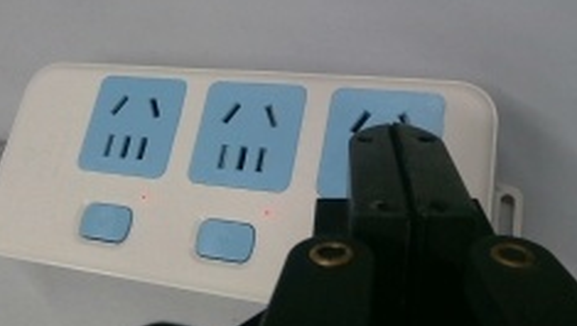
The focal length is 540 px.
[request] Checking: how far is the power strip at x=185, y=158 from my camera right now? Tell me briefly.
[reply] Maybe 6.8 in.
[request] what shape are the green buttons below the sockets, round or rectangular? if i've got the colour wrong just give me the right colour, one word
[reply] Blue
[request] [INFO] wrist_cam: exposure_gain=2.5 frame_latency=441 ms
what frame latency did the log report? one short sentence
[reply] The log reported a frame latency of 441 ms.
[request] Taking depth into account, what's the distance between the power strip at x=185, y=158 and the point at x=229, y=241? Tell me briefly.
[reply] Looks like 1.2 in.
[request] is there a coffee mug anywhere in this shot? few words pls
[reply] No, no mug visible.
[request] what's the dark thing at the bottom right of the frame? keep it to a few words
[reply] The black gripper's jaws
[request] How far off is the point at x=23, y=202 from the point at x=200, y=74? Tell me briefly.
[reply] Somewhere around 2.9 in.
